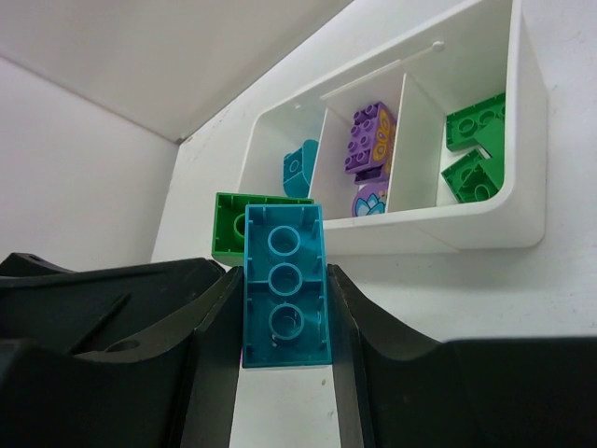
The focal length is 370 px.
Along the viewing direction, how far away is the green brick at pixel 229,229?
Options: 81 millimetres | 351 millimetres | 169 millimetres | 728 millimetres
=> 169 millimetres
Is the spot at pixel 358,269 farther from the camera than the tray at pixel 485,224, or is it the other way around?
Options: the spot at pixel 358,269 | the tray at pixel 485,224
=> the spot at pixel 358,269
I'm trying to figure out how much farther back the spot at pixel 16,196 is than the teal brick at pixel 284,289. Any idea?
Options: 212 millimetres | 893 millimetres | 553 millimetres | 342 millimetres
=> 553 millimetres
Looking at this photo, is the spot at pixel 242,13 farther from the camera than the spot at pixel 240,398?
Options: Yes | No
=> Yes
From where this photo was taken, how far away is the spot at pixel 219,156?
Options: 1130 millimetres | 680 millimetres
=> 680 millimetres
